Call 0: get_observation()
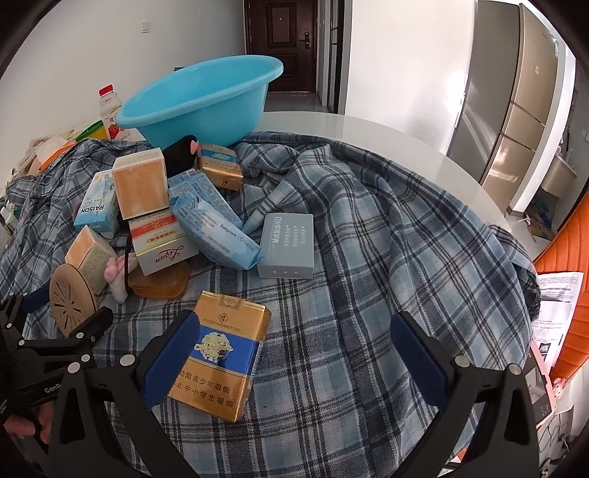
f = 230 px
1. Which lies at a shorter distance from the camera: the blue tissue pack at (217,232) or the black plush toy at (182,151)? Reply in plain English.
The blue tissue pack, I think.
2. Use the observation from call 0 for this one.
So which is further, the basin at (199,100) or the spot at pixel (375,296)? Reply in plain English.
I think the basin at (199,100).
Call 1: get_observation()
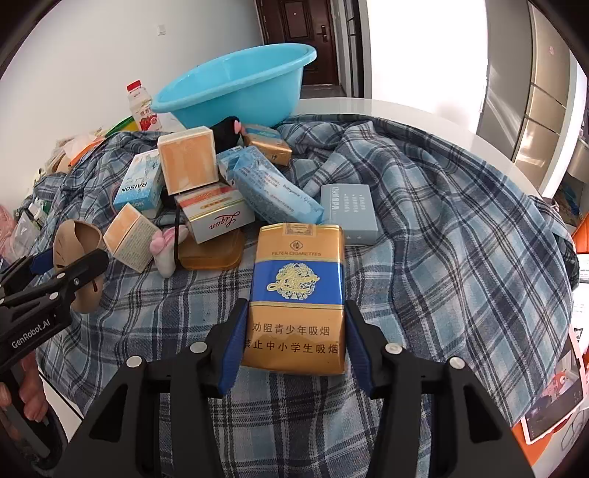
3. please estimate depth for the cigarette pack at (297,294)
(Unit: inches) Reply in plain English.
4 inches.
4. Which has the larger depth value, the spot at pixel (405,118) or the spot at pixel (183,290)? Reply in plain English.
The spot at pixel (405,118), by depth.
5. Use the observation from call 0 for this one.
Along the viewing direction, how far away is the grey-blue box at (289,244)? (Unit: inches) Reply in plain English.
Estimated at 8 inches.
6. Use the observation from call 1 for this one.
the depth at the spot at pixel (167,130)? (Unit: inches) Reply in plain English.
It's 20 inches away.
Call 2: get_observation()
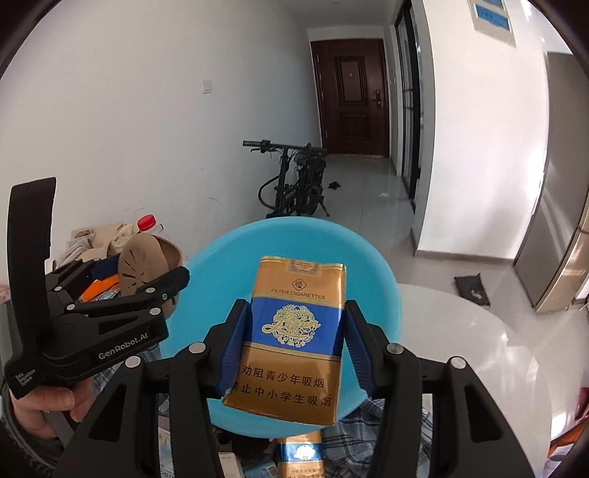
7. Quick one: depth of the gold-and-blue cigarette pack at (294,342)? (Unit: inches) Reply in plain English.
Looks like 4 inches.
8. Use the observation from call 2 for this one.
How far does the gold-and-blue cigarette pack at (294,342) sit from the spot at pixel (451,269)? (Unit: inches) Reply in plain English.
The distance is about 67 inches.
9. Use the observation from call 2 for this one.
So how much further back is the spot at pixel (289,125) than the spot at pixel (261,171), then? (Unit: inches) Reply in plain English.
Looks like 18 inches.
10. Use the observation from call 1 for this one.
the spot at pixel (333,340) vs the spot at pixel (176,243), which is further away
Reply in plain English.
The spot at pixel (176,243), I'd say.
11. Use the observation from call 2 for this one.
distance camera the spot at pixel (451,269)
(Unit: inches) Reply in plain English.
It's 53 inches away.
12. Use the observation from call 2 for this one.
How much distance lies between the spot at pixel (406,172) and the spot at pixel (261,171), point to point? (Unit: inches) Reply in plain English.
Roughly 74 inches in a straight line.
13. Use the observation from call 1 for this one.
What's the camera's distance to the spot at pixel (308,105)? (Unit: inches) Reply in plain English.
I'd say 18 inches.
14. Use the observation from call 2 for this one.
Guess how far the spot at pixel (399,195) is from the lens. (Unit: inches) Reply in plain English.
93 inches or so.
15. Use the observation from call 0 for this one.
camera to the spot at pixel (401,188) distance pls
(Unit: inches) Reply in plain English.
It's about 10 inches away.
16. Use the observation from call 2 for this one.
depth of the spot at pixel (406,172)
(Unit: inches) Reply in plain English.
The spot at pixel (406,172) sits about 99 inches away.
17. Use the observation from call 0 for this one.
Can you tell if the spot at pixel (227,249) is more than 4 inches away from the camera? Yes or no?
yes
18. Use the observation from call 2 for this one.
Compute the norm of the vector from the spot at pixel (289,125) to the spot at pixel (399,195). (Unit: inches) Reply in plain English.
58 inches or so.
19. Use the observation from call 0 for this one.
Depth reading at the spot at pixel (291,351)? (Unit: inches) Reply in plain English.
I'd estimate 6 inches.
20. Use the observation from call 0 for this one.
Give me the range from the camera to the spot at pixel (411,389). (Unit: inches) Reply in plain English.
Depth: 5 inches.
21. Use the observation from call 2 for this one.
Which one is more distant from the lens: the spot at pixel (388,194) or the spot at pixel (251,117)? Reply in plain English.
That's the spot at pixel (388,194).
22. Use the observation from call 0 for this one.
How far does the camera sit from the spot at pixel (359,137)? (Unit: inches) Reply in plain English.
Somewhere near 16 inches.
